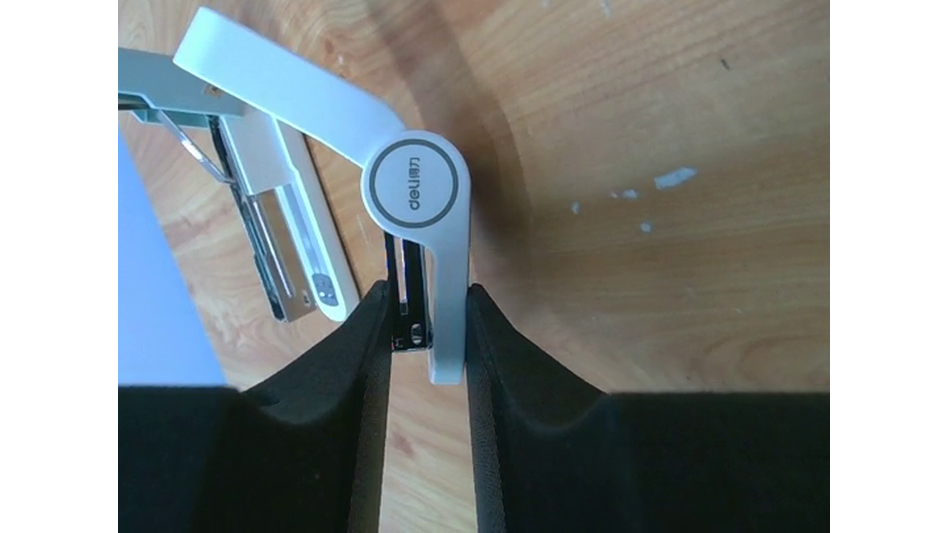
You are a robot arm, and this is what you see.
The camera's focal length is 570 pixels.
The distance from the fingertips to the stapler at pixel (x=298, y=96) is 5.9 centimetres.
